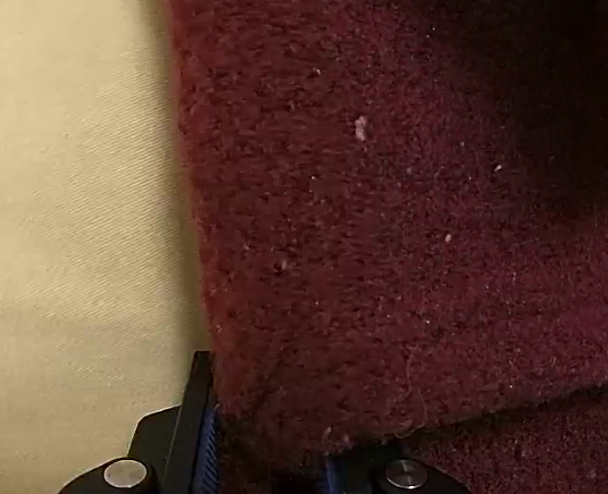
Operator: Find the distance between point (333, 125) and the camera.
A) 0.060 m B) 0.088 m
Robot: B
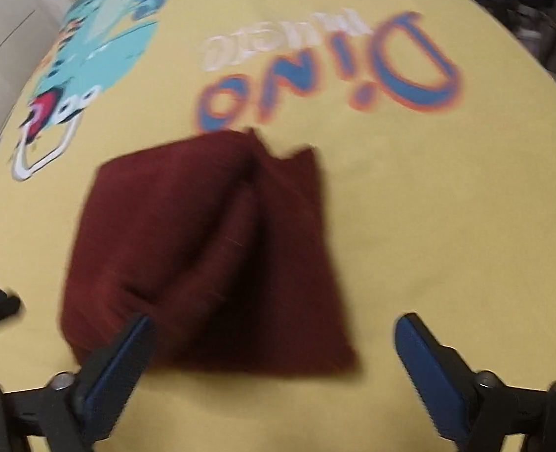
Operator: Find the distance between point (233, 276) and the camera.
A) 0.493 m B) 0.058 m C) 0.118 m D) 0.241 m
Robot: D
